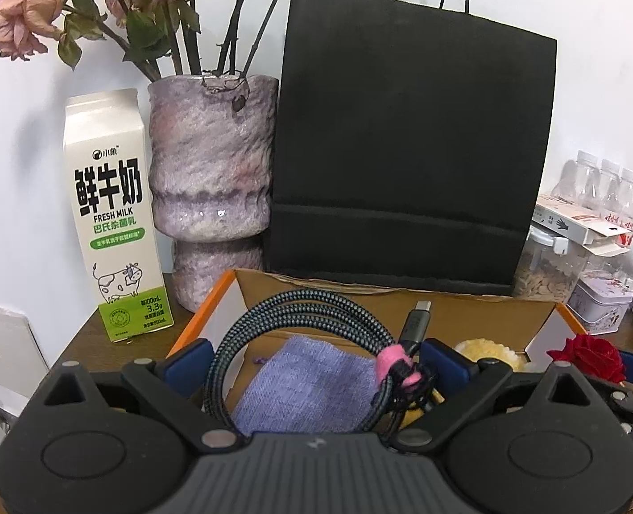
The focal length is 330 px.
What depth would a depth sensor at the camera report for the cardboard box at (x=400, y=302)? 11.1 inches.
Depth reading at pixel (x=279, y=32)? 12.1 inches.
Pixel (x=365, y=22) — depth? 8.7 inches.
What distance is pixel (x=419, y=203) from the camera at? 11.2 inches.
